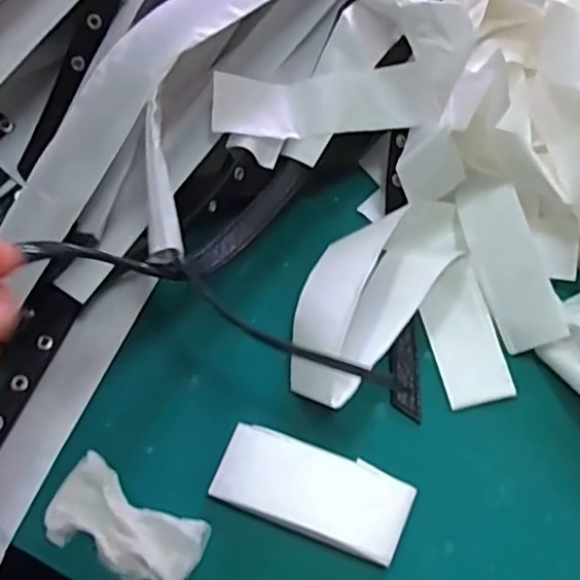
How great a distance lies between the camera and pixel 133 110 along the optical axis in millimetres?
405

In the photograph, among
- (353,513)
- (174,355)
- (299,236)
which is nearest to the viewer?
(353,513)

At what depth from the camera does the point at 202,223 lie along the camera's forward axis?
1.515 feet

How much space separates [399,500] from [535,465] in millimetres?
94

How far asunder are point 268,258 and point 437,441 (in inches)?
6.96

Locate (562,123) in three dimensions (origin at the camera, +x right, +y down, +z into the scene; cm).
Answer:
(19.0, -11.6, 44.3)

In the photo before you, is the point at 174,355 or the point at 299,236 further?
the point at 299,236

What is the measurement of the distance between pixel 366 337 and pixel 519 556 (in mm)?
165

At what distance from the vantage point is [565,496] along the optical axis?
41.2 centimetres

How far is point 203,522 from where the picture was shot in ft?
1.33

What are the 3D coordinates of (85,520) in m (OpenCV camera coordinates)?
(-0.122, 0.138, 0.403)

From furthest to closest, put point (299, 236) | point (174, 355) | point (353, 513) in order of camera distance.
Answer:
point (299, 236)
point (174, 355)
point (353, 513)

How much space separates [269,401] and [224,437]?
1.47 inches

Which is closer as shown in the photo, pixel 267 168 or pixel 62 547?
pixel 62 547

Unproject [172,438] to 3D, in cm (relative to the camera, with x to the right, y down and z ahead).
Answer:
(-7.6, 9.6, 42.9)

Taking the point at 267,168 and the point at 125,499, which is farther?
the point at 267,168

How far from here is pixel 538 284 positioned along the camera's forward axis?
44.7 centimetres

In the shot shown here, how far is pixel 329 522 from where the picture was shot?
39.9cm

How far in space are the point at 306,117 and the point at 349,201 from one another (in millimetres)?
76

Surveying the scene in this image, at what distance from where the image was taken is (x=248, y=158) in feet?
1.53

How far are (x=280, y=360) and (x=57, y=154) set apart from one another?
0.20 meters

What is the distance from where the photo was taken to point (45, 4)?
17.09 inches

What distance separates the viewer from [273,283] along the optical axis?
1.556ft
